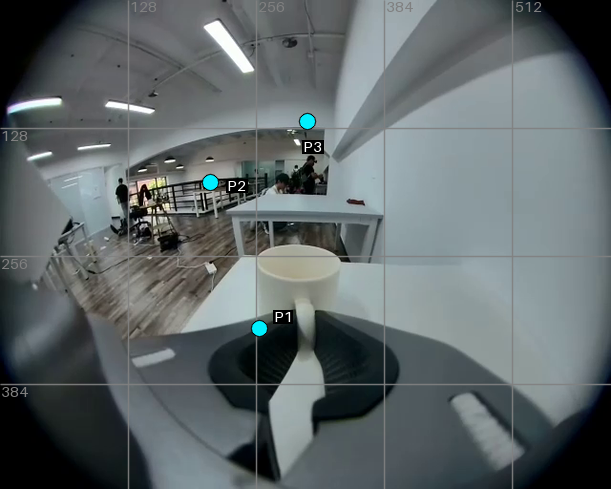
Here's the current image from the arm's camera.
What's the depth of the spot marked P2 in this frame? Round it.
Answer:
about 3.6 metres
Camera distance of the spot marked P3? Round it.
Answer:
about 2.6 metres
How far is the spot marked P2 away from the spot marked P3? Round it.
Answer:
about 3.2 metres
